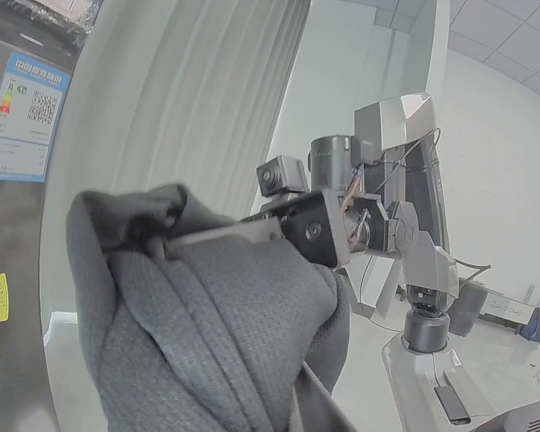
The camera sees the surface at (x=476, y=194) at a depth of 2.19 meters.
In camera coordinates, the surface at (x=294, y=21) has a depth of 1.90 meters.
Going straight from the surface at (x=388, y=33) to the surface at (x=294, y=21) covers 1.22 meters.
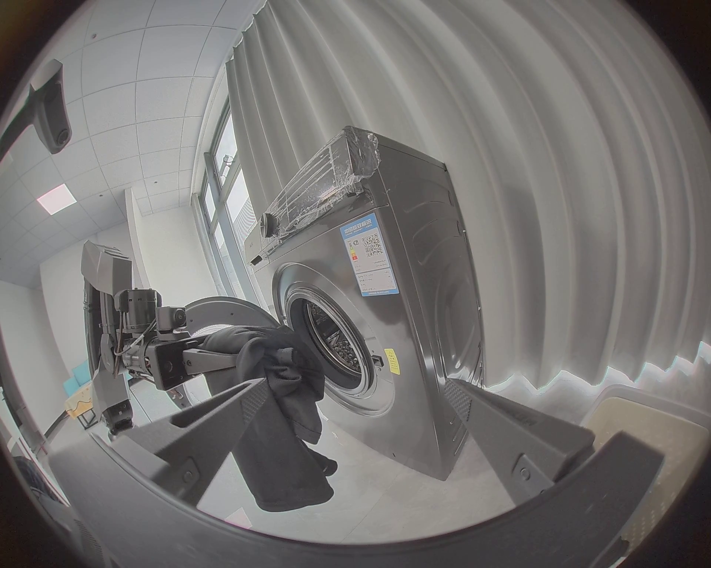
The camera sees the surface at (x=478, y=187) at a depth of 0.47 meters.
In camera coordinates, the surface at (x=241, y=156) has a depth of 1.10 meters.
Going straight from the surface at (x=241, y=156) to the surface at (x=391, y=232) covers 1.49 meters.
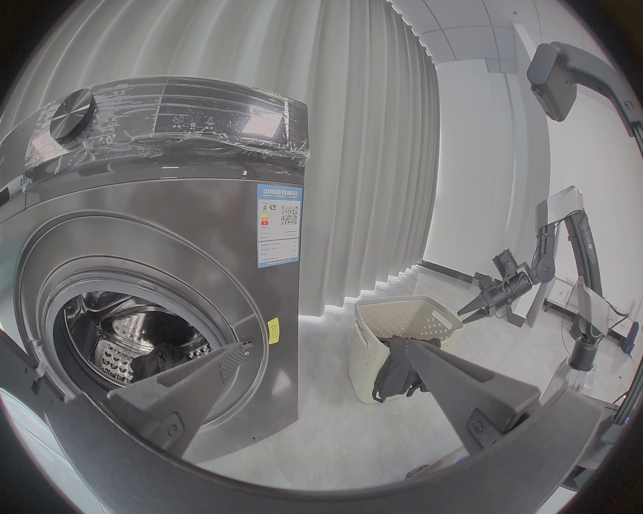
The camera sees the surface at (x=374, y=122) at a depth of 0.87 meters.
In camera coordinates, the surface at (x=303, y=324) has a depth of 0.99 meters.
Going straight from the surface at (x=315, y=302) to the surface at (x=454, y=258) covers 1.94 meters.
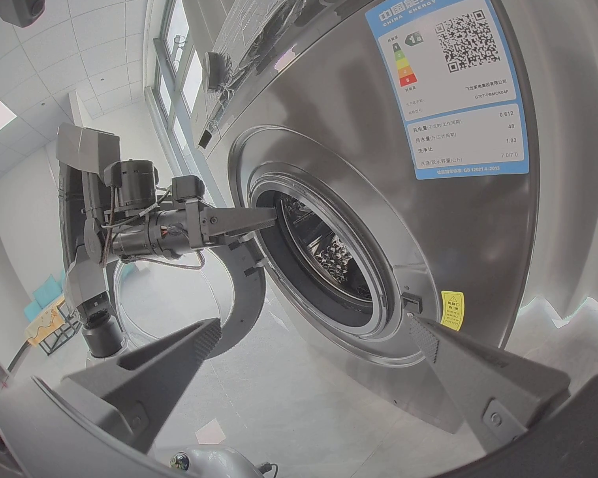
The camera sees the surface at (x=275, y=394) at a depth of 0.60 meters.
In camera coordinates, the surface at (x=383, y=77) has a depth of 0.09 meters.
Going straight from the surface at (x=390, y=103) to the surface at (x=441, y=155) covers 0.04 meters.
